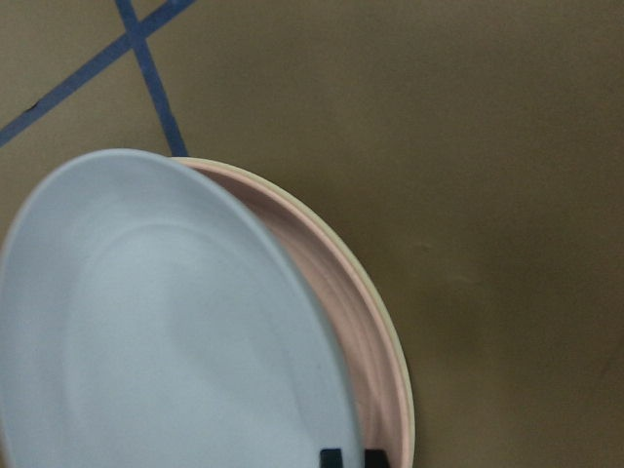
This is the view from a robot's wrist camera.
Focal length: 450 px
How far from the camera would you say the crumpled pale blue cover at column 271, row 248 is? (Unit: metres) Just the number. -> not visible
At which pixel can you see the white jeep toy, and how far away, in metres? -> no white jeep toy in this image
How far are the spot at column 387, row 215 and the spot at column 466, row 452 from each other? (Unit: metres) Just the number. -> 0.112
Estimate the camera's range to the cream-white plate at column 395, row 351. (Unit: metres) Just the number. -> 0.187
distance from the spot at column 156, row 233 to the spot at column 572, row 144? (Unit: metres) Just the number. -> 0.180
